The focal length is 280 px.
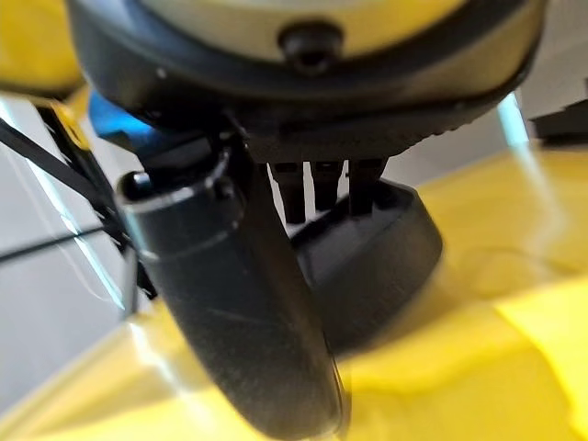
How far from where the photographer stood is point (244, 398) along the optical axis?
0.070 m

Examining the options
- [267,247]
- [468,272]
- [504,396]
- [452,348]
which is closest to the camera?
[267,247]

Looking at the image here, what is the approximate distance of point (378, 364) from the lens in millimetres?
121

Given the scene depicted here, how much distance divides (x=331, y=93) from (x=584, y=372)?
4.46 inches

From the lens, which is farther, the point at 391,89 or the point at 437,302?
the point at 437,302

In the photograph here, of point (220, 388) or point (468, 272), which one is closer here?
point (220, 388)

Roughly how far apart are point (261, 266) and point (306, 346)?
26mm

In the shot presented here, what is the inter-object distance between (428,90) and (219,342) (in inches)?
2.62

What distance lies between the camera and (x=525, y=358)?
0.097m

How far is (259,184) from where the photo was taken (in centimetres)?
6.1

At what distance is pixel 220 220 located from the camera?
5.4 centimetres

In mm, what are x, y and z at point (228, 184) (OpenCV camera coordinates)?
(-13, -9, 54)

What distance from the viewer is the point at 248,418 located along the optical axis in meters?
0.073

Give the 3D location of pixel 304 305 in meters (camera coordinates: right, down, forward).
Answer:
(0.003, 0.019, 0.070)

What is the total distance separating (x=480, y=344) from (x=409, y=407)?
0.130 ft

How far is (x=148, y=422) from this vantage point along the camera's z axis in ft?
0.533

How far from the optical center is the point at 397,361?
0.119 m

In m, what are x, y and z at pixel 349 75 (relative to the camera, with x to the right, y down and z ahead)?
(0.009, -0.026, 0.047)

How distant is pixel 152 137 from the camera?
0.184ft

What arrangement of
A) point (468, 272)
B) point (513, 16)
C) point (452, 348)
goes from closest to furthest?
point (513, 16)
point (452, 348)
point (468, 272)

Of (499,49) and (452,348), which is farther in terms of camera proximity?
(452,348)

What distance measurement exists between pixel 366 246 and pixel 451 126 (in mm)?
55

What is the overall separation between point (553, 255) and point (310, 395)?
0.152 metres
